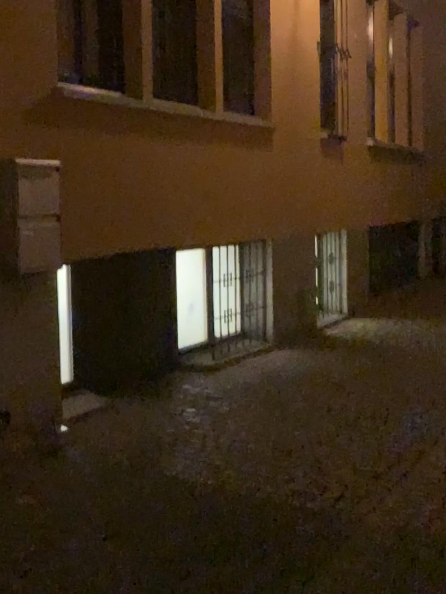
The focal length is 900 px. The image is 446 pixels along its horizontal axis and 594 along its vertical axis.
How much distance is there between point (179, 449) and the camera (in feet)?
16.5

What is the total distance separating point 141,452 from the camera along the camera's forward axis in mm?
4927

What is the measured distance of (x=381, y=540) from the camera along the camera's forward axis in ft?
13.0

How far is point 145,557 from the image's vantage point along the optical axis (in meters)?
3.71

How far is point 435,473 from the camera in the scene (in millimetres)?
4802

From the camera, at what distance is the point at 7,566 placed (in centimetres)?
352

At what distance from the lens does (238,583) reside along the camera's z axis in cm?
355

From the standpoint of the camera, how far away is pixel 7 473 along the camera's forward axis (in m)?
4.49
